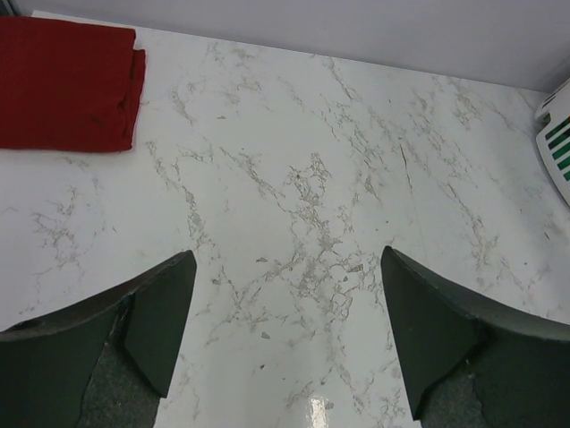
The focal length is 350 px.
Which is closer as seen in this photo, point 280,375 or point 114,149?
point 280,375

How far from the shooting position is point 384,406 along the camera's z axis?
397 mm

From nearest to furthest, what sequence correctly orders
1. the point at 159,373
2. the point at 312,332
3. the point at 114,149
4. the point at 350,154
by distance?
the point at 159,373, the point at 312,332, the point at 114,149, the point at 350,154

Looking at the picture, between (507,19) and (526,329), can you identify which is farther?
(507,19)

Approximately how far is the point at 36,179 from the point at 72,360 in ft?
1.474

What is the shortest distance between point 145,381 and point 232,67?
56.0cm

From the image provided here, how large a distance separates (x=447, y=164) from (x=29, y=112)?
24.09 inches

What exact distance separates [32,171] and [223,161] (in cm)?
23.3

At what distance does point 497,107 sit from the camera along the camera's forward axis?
68.7 centimetres

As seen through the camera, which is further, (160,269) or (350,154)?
(350,154)

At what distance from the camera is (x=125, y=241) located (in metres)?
0.417

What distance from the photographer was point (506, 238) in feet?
1.786

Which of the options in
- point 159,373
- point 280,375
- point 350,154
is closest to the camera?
point 159,373

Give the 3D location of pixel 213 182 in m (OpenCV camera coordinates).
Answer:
(-0.097, -0.043, 0.477)

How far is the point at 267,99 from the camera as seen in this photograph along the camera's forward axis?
56.2 cm

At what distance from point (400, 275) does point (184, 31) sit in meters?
0.605

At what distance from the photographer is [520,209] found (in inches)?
22.78

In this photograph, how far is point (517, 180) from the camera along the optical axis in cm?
60.8

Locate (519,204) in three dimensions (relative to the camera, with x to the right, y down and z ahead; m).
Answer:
(0.399, -0.016, 0.584)

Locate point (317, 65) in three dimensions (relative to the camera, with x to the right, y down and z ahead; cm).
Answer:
(5.7, -26.4, 62.3)

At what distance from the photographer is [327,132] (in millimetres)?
561

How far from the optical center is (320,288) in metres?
0.444

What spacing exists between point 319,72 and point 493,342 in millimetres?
613
